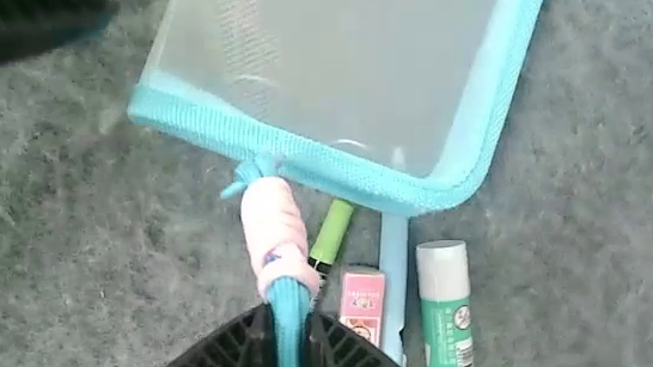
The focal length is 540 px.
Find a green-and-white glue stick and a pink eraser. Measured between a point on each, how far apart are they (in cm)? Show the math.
Green-and-white glue stick: pixel (443, 261), depth ≈ 21.4 cm
Pink eraser: pixel (362, 281), depth ≈ 21.0 cm
Offset in the image plane ≈ 3.3 cm
Depth offset = 21.4 − 21.0 = 0.4 cm
Distance = √(offset in the image plane² + depth offset²) = √(3.3² + 0.4²) = 3.3 cm
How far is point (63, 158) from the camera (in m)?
0.206
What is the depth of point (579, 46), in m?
0.226
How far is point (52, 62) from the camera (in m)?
0.201
